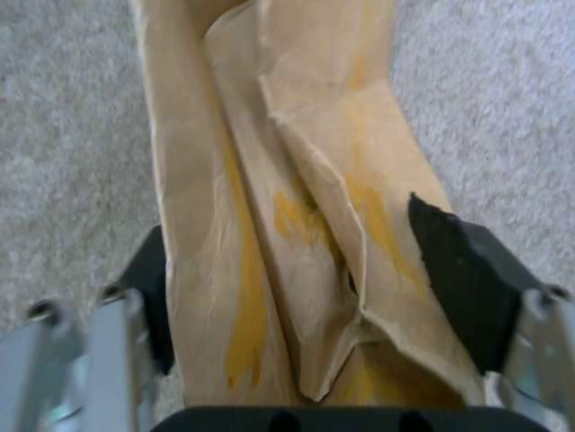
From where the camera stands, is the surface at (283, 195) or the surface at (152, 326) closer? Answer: The surface at (152, 326) sits closer.
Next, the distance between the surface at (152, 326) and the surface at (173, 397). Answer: The distance is about 62 millimetres.
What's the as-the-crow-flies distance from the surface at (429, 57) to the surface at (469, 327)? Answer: Approximately 102 millimetres.
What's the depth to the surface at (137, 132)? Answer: 142 millimetres or so.
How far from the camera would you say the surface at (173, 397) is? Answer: Depth: 132 millimetres.
